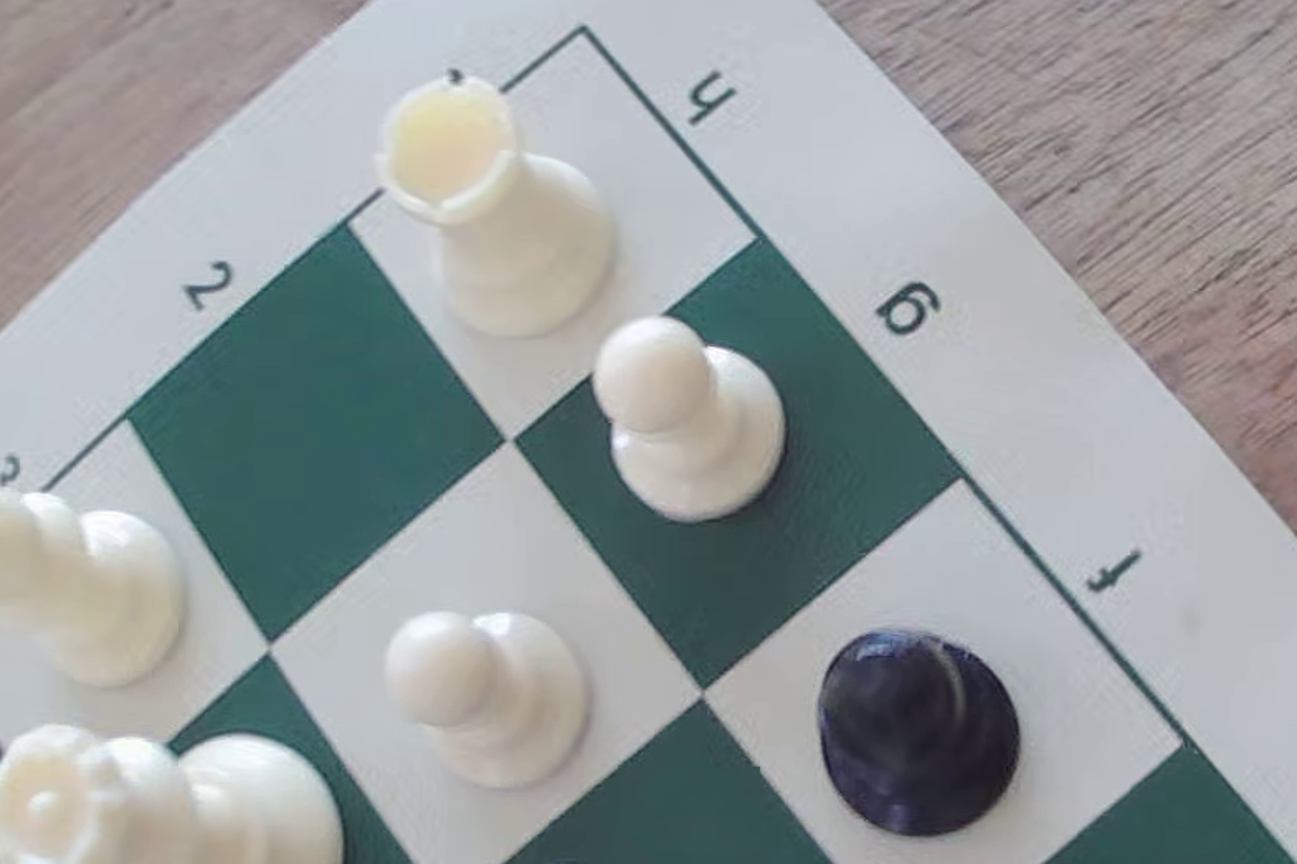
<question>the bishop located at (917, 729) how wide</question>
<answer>22 millimetres.</answer>
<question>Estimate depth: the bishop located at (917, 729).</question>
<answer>206 millimetres.</answer>
